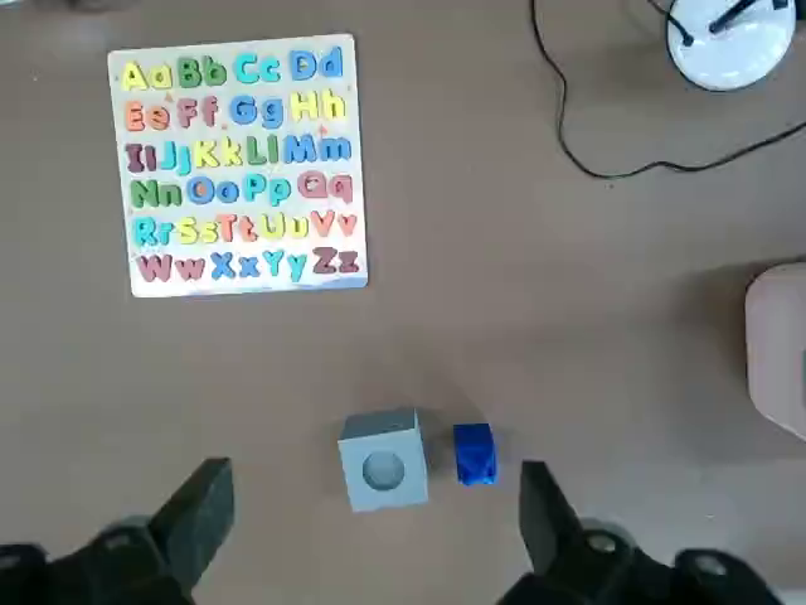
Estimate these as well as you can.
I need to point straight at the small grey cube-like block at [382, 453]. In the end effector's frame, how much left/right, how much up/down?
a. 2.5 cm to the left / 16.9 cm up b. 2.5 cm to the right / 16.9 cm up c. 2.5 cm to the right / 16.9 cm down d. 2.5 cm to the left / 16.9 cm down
d.
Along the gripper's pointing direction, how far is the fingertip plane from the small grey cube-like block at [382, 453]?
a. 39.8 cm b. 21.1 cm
a.
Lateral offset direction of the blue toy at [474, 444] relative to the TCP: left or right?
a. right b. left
a.
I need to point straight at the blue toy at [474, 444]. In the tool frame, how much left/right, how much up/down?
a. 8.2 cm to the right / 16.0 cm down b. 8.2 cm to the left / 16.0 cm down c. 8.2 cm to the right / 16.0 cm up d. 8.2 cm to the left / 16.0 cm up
a.
